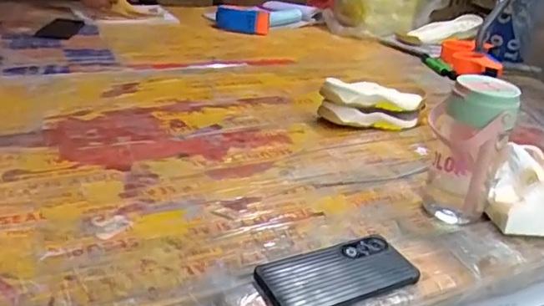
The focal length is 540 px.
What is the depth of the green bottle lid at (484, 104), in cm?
67.1
